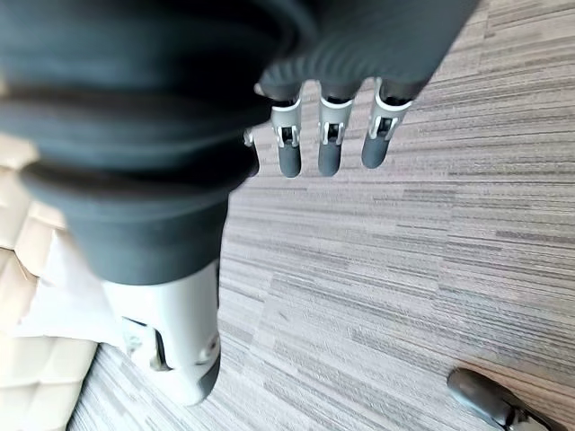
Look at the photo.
- range delta the point at x=43, y=406 minus the point at x=526, y=171: 57.5 cm
- the point at x=460, y=62 depth (from camera): 70.8 cm
- lens-to-point at x=447, y=121 distance: 68.6 cm
